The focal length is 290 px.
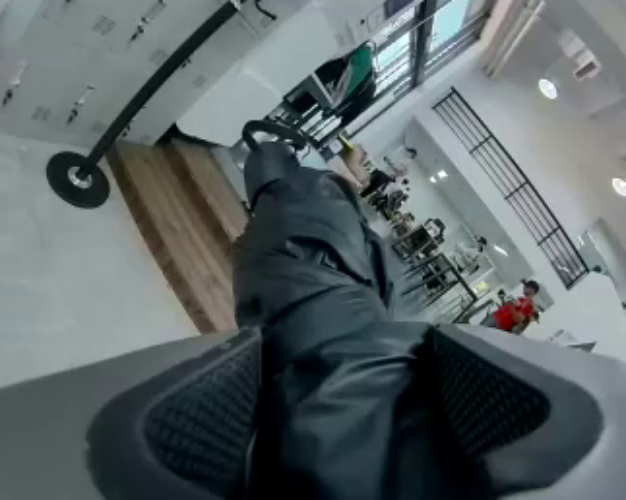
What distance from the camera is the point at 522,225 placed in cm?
504.9

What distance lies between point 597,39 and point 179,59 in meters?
2.290

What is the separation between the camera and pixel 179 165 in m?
1.523

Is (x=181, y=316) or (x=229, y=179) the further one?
(x=229, y=179)

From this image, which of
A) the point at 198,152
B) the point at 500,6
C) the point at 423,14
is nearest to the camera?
the point at 198,152

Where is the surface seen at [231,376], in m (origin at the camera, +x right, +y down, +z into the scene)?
(-0.023, 0.036, 0.083)

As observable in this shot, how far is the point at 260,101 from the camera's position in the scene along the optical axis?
1626 millimetres

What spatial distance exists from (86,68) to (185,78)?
461mm

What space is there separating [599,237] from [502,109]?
11.731 ft

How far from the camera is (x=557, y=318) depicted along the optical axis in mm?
5143

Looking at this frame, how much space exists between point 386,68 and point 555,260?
5.293 meters

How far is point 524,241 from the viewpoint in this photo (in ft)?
16.758

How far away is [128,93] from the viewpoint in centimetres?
105.9

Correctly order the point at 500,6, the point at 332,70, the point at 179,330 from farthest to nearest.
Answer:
the point at 500,6
the point at 332,70
the point at 179,330

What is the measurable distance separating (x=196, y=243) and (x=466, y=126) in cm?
557.8

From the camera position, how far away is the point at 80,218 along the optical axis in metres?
1.010

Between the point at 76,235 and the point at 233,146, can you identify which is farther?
the point at 233,146

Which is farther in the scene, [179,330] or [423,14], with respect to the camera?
[423,14]

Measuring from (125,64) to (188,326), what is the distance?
108.5 cm

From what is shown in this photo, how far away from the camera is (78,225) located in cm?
99.0

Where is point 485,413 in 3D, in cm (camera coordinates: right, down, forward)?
(4.3, 4.5, 6.6)

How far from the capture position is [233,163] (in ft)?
6.026

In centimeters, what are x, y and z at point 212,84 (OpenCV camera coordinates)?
(-54.0, -82.6, 131.8)
